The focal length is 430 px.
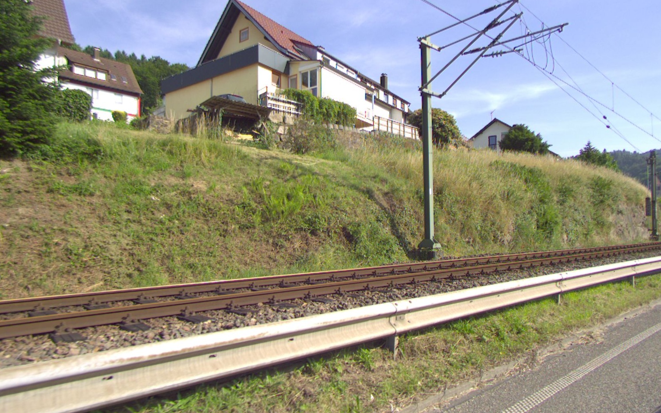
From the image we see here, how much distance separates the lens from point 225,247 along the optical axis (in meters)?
11.5

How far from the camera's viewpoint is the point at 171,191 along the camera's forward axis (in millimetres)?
12884

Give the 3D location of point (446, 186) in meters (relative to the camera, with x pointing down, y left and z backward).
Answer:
(-0.77, -4.75, -18.08)

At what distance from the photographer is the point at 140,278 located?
925 centimetres

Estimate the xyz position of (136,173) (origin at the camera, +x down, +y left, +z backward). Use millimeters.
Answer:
(-983, 5980, -12861)

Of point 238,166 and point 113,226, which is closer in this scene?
point 113,226

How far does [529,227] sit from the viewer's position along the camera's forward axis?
19.7 m

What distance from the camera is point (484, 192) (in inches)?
756

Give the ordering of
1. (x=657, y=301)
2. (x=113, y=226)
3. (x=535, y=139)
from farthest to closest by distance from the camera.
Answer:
(x=535, y=139) → (x=113, y=226) → (x=657, y=301)

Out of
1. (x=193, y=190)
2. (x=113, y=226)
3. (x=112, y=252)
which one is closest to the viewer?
(x=112, y=252)

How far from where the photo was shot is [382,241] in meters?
14.1

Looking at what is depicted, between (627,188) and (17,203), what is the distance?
40.7m

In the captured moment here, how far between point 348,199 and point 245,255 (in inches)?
189

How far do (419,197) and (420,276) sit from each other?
9197 millimetres

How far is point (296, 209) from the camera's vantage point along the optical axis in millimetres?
13582

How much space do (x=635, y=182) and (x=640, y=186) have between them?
3120 mm

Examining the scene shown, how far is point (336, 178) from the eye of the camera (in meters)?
16.5

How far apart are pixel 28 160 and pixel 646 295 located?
48.9 ft

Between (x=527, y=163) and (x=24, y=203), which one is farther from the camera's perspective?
(x=527, y=163)

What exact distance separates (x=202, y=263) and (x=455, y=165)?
45.5 ft

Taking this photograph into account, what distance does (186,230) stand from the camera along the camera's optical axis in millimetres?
11607

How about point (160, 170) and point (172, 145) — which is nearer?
point (160, 170)

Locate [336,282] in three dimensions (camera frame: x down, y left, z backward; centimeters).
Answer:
(138, -10, -807)
